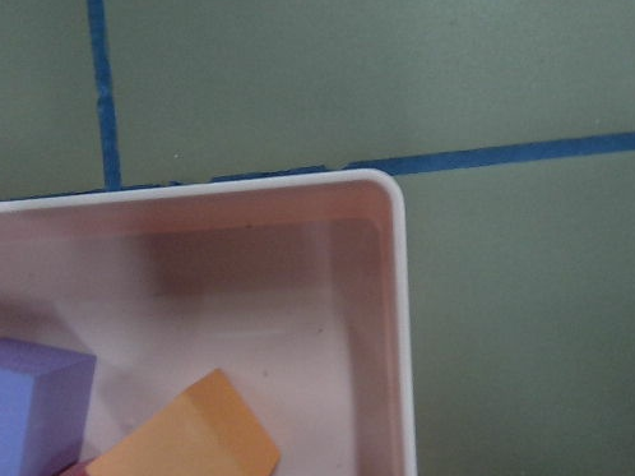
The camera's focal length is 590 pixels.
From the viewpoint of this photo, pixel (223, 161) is 13.6 inches away.
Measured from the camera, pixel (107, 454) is 11.2 inches away.
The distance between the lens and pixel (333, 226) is 13.1 inches.
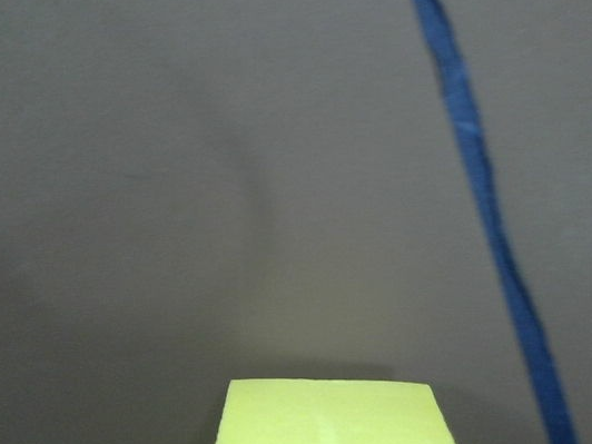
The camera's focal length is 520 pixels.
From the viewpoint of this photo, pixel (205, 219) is 7.0 inches away.
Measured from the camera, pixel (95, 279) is 7.0 inches away.
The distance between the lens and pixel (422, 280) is 7.2 inches.
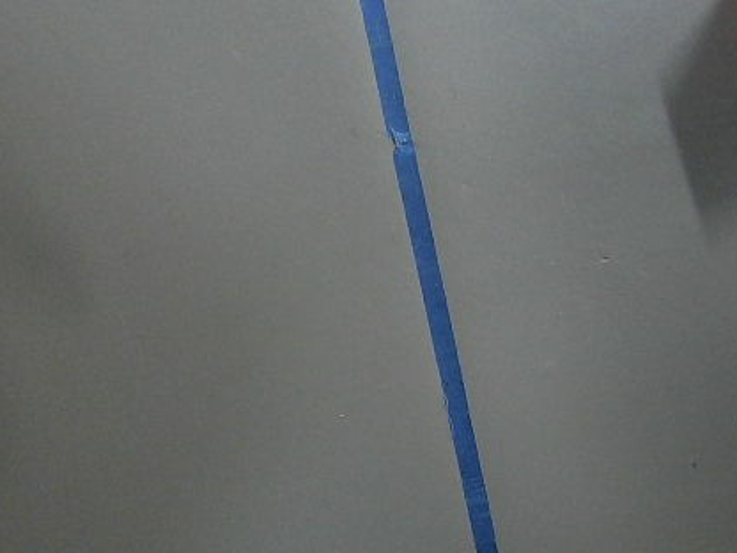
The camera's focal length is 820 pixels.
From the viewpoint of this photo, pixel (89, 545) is 15.4 inches away.
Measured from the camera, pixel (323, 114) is 14.1 inches away.
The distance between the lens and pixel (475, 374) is 14.4 inches.
